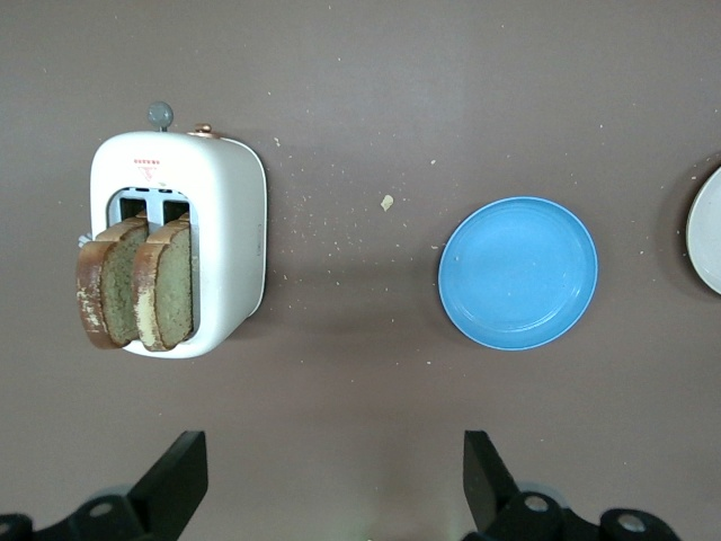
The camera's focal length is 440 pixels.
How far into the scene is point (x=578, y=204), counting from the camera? The distance from the camera to point (x=578, y=204) is 54.6 cm.
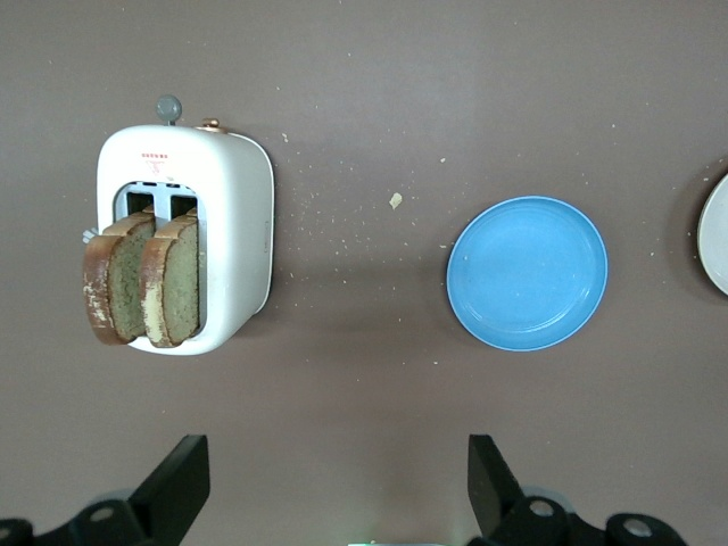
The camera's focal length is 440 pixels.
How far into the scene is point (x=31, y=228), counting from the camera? The distance from the camera to point (x=31, y=228) is 57.9 cm.
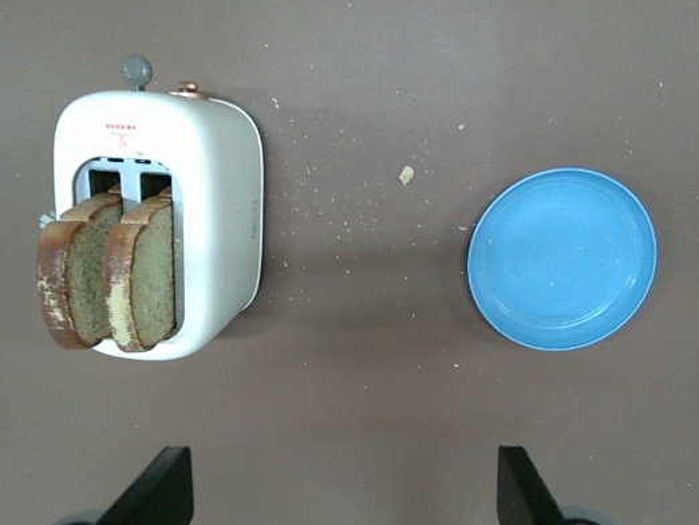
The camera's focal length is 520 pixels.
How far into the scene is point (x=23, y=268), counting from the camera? The distance from the camera to point (x=23, y=268) is 61.7 cm.
